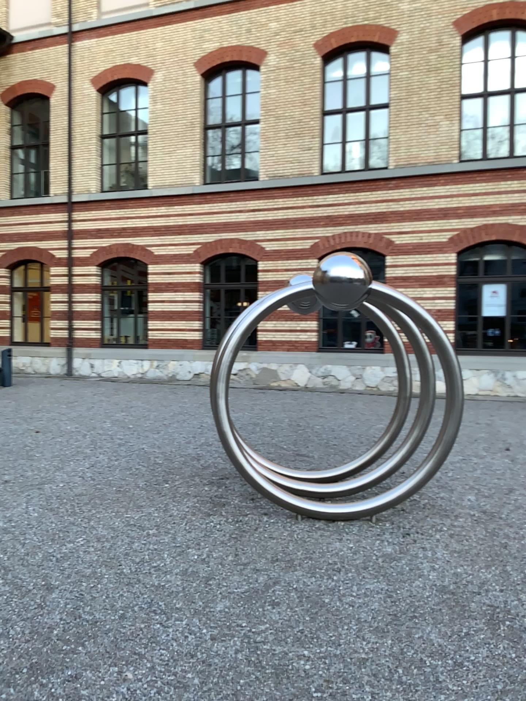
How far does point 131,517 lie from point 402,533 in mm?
2113

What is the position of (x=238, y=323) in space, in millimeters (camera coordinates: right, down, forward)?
(-197, -165, 4859)

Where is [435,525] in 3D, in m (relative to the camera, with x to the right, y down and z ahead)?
(1.35, 1.43, 4.52)

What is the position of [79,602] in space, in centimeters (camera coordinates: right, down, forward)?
(-102, 146, 325)

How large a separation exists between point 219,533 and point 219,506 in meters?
0.61

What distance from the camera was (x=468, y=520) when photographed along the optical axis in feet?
15.1

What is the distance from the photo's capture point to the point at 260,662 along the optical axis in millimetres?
2717

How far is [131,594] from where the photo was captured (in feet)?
11.0

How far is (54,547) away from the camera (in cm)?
401

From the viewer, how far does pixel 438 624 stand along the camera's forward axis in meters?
3.08

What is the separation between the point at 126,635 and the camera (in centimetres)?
292

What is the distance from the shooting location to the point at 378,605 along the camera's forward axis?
3283 millimetres

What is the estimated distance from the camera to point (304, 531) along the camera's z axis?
4418 millimetres

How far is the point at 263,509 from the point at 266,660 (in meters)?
2.16

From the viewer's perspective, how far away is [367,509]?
15.7 feet
